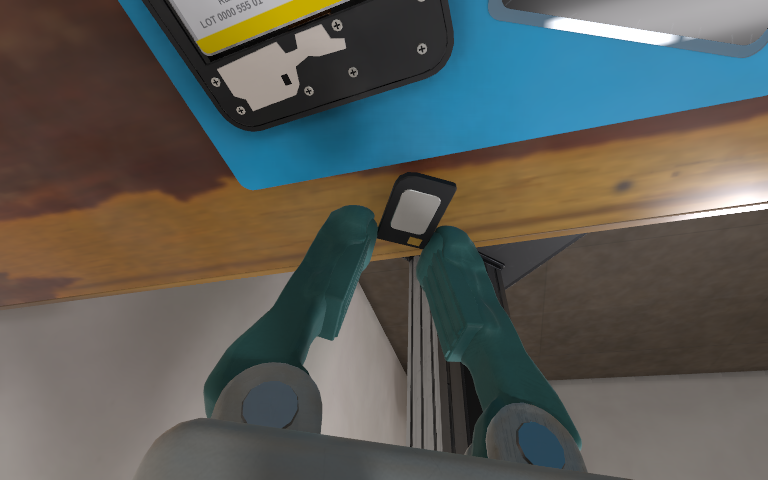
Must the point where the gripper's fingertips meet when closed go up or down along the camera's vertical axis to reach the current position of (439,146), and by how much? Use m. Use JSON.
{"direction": "up", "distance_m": 0.035}

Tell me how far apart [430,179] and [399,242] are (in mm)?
26

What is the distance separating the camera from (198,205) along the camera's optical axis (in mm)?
158

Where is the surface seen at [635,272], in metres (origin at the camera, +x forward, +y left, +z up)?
(1.299, -0.918, -0.119)

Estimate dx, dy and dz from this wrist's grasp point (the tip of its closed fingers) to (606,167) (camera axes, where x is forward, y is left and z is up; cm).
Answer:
(0.9, -7.8, 2.8)

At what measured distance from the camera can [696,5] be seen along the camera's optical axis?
0.093m

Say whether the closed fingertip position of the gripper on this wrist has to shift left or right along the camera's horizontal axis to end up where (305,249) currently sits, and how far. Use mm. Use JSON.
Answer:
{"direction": "left", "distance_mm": 43}

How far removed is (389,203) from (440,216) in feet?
0.052

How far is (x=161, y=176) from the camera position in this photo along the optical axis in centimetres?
14.7

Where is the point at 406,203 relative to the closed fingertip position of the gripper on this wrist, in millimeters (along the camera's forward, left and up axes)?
(-19, -2, 12)

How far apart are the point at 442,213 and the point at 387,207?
0.65 inches

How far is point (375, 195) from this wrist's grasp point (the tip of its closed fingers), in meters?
0.033

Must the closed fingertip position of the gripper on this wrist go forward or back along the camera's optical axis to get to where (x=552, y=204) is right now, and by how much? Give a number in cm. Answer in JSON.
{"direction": "forward", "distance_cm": 2.2}

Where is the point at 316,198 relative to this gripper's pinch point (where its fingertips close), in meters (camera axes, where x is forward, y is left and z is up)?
(0.028, 0.033, 0.019)

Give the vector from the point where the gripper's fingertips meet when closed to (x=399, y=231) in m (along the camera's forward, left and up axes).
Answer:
(-0.010, 0.000, 0.004)

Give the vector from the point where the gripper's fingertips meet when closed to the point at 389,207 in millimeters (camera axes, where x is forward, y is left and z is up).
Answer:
(-17, 3, 11)

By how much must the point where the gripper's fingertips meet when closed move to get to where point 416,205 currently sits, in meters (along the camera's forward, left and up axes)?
(-0.019, -0.005, 0.011)

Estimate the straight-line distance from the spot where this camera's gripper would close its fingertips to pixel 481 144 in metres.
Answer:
0.046

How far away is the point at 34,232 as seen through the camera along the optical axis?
0.178 metres

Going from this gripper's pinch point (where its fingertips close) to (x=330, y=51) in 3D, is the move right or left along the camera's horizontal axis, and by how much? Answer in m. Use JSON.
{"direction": "left", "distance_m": 0.020}
